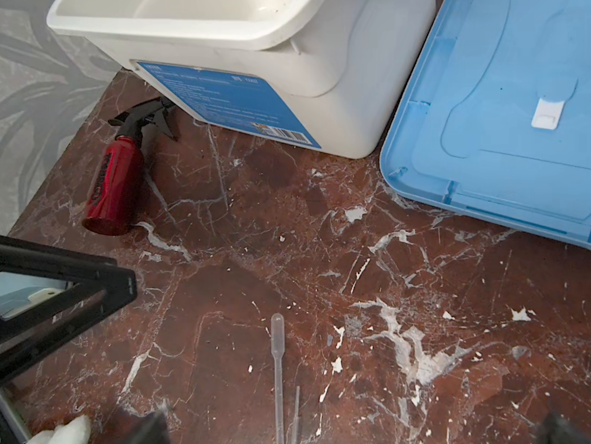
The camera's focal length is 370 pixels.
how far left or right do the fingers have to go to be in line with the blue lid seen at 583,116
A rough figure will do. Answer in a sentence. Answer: The lateral move that lines the hand up with the blue lid seen at 583,116 is 7 inches to the right.
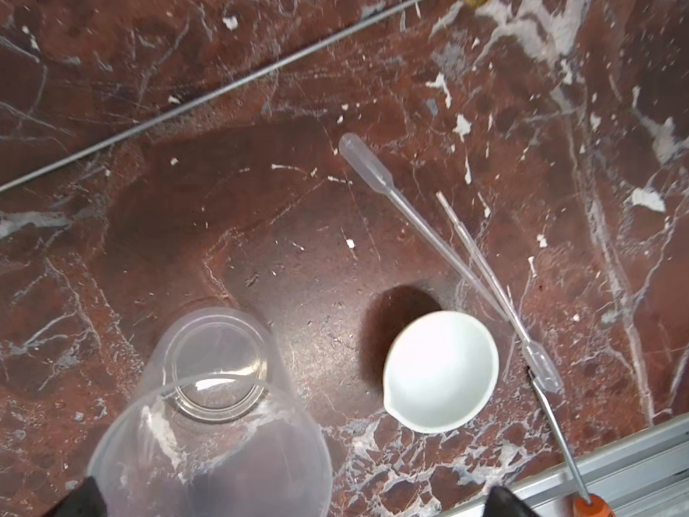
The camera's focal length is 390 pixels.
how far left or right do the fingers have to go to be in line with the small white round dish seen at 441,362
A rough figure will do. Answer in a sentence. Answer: The lateral move that lines the hand up with the small white round dish seen at 441,362 is 3 inches to the right.
